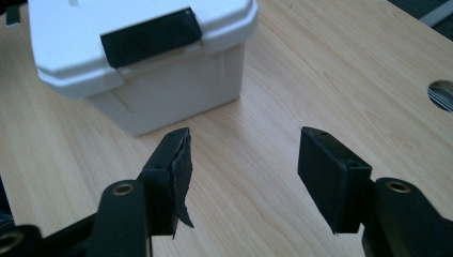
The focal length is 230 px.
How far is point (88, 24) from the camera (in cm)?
18.2
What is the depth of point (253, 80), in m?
0.321
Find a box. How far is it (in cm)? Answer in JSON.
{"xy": [161, 90], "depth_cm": 22.5}
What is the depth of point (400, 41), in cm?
33.7
